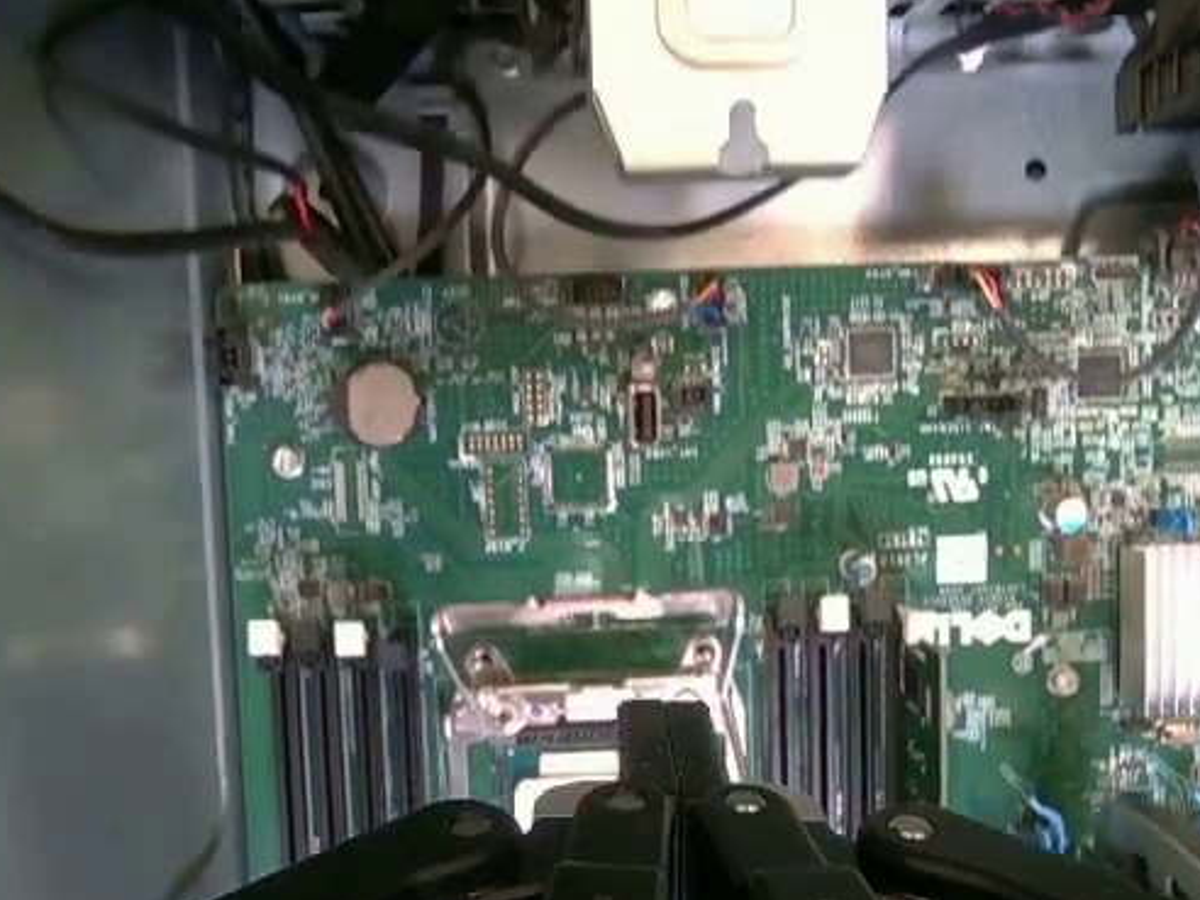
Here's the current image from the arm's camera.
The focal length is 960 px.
Can I get the width of the coin battery? Measure in m. Digits only.
0.02
How far does the green board @ x=789, y=452 sit from the pale metal bracket @ x=732, y=8? Measure in m. Digits only.
0.12
How far apart, point to point, are the socket @ x=589, y=623 and the coin battery @ x=381, y=403? Measure in m. Digits only.
0.08
